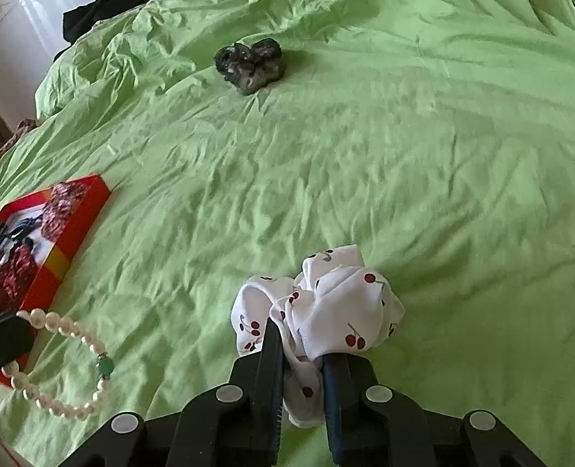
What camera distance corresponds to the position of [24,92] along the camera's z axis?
3.072 feet

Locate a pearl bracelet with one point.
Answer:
[63,358]

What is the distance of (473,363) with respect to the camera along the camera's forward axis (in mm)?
141

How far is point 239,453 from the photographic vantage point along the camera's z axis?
65 mm

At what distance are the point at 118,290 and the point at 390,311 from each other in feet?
0.76

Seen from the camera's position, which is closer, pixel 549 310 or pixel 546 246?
pixel 549 310

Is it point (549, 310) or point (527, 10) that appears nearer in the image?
point (549, 310)

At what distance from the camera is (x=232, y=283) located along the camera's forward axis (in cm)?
22.9

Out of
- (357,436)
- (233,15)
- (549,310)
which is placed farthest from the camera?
(233,15)

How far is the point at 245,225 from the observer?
0.26m

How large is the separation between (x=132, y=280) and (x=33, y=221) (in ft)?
0.90

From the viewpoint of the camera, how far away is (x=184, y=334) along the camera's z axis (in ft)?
0.69

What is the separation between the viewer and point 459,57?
32.2 centimetres

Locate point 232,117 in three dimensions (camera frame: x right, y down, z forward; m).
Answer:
(-0.066, -0.139, 0.387)

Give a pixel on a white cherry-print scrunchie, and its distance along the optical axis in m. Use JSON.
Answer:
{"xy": [325, 300], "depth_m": 0.103}

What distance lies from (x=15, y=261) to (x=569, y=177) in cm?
53.7

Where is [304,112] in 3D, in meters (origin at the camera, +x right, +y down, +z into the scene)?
(0.018, -0.130, 0.349)

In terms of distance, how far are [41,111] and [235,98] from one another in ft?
2.11

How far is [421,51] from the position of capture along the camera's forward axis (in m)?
0.36
